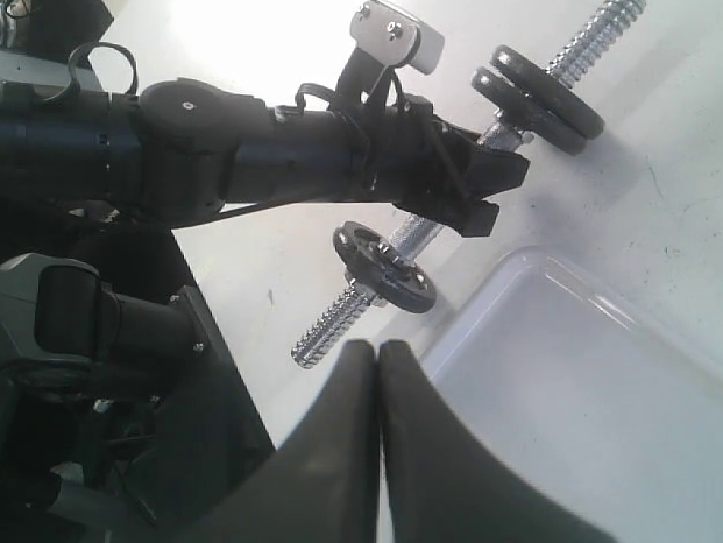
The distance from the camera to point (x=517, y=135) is 0.357 m.
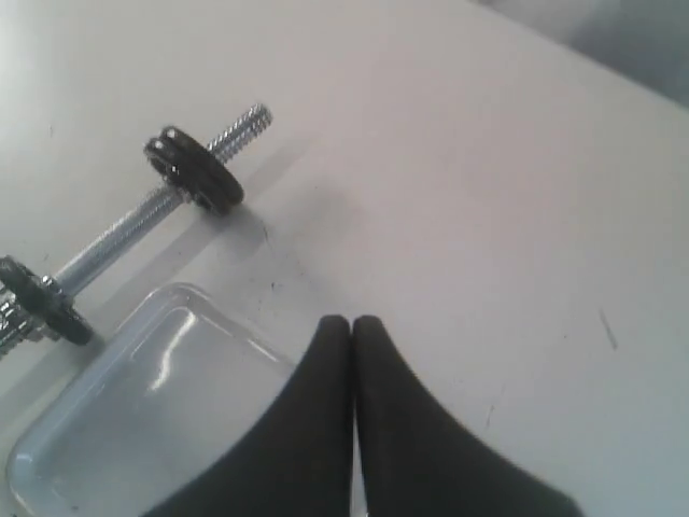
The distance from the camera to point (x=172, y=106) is 0.597 m.
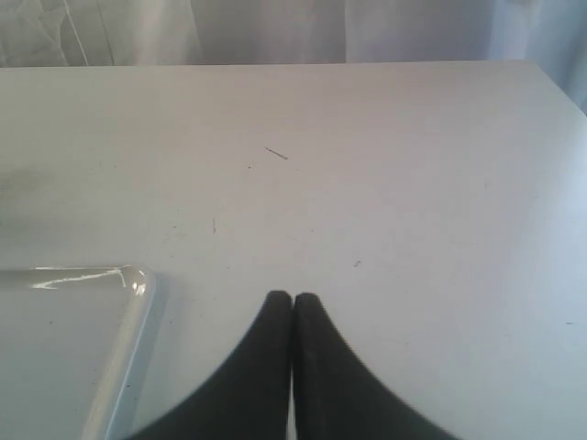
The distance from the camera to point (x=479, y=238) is 0.363 m.
